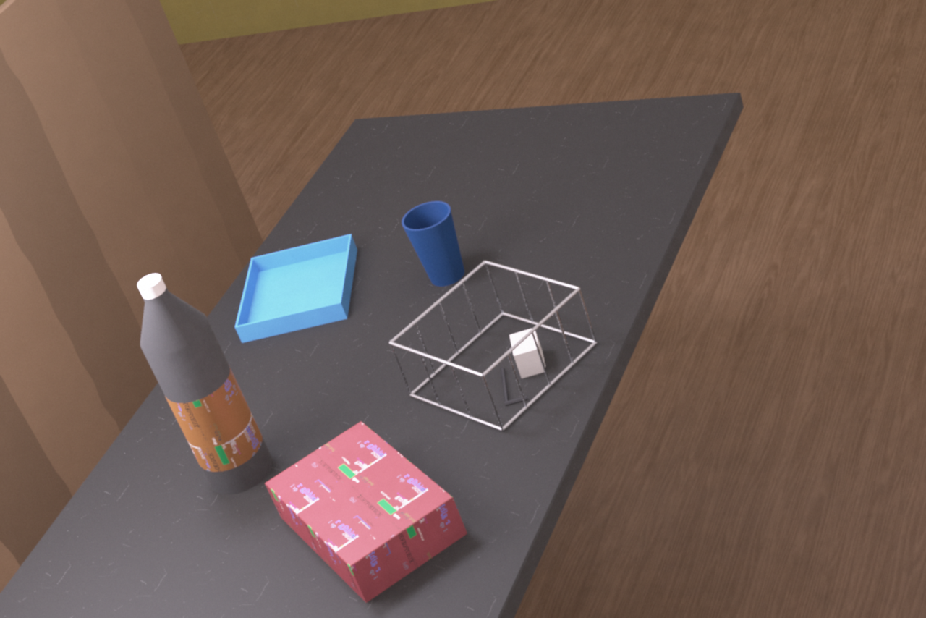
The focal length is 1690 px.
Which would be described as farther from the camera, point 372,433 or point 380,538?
point 372,433

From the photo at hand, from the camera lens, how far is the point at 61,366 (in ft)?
8.912

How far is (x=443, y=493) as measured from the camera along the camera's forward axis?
6.418 ft

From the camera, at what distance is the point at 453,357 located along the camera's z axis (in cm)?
227.0

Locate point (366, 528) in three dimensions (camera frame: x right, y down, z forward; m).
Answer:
(-0.111, 0.253, 1.946)

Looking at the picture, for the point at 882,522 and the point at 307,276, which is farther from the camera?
the point at 882,522

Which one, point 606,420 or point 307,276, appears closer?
point 307,276

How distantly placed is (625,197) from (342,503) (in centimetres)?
72.7

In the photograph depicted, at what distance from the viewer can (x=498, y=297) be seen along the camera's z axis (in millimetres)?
2306

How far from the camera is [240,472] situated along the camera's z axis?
2.157 m

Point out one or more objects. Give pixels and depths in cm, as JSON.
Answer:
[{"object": "bottle", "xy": [202, 391], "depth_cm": 208.3}, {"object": "block", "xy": [527, 354], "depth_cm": 217.5}]

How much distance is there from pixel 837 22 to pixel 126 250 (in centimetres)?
215.1

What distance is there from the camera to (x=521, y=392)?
2.123m

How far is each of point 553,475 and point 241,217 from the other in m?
1.318

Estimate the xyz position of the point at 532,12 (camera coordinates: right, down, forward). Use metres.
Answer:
(0.200, -0.847, 4.839)

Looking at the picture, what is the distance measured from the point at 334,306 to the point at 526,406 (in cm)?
40.9

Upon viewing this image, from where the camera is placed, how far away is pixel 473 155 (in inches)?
106.84

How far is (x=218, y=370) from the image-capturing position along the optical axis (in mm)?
2092
